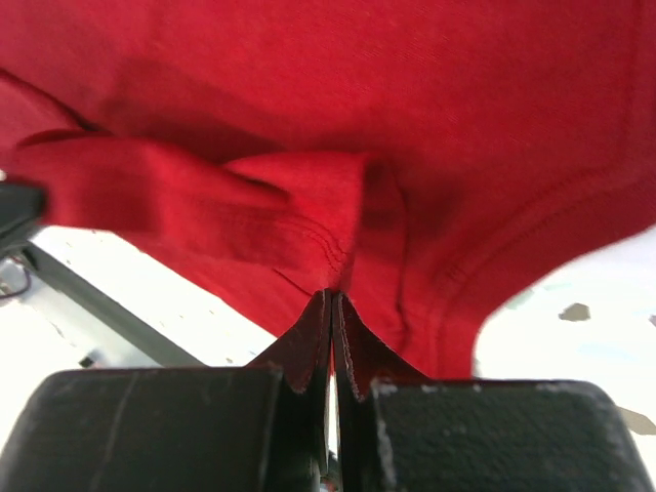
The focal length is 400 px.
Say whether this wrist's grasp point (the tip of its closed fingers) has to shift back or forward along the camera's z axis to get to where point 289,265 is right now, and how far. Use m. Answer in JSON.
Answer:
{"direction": "forward", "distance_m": 0.032}

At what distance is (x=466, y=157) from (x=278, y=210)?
0.259ft

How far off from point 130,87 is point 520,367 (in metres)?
0.24

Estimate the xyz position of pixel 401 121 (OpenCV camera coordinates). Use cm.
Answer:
(2.3, -4.6, 14.1)

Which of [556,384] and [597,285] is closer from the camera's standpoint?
[556,384]

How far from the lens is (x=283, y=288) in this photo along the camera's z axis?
256 millimetres

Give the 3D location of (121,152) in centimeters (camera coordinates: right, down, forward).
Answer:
(-9.3, -4.4, 17.4)

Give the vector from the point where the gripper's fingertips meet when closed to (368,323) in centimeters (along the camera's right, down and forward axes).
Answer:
(1.9, 2.1, 7.4)

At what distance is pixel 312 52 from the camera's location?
0.467ft

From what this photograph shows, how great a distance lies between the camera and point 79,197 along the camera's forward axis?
0.561 ft

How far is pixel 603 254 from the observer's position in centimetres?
13.4

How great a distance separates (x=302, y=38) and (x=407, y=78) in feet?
0.13

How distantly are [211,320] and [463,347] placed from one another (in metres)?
0.25

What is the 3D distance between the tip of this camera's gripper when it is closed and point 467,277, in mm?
57

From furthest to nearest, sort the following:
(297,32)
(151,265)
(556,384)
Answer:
(151,265) → (297,32) → (556,384)

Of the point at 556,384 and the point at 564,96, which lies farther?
the point at 564,96

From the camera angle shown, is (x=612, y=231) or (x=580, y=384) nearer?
(x=580, y=384)

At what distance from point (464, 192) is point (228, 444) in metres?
0.13

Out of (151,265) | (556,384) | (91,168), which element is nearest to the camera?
(556,384)

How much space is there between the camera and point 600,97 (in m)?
0.10

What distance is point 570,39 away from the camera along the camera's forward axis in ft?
0.33

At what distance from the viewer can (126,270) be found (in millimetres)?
419

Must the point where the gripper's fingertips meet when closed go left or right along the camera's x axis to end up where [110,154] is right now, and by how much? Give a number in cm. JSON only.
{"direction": "left", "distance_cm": 9.7}

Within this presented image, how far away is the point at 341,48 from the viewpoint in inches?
5.34

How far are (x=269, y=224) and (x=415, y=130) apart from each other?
0.240 ft

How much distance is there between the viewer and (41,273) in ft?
2.16

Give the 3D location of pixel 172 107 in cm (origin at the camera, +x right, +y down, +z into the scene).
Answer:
(-8.3, -7.4, 20.4)
